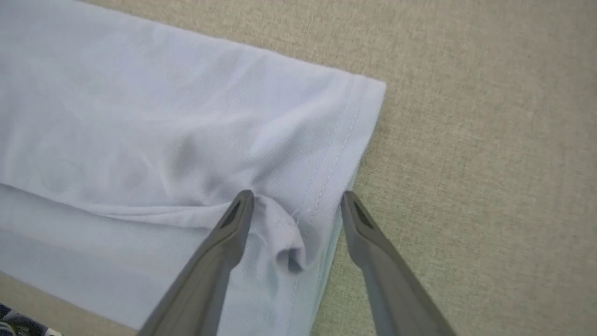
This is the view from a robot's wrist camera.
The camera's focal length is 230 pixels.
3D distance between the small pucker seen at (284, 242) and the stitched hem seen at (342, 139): 5.9 cm
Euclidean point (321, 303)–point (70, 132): 16.8 cm
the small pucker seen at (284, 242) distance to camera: 10.4 cm
